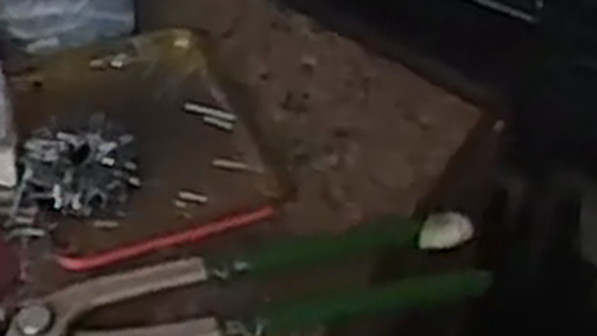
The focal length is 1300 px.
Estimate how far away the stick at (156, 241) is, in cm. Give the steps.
Opposite edges: (59, 266), (274, 214)
Actual span ≈ 9.0 cm
Span in the image = √((274 - 59)² + (266 - 214)²) = 221 px
Distance = focal length · actual span / span in the image = 1300 · 9.0 / 221 = 52.9 cm
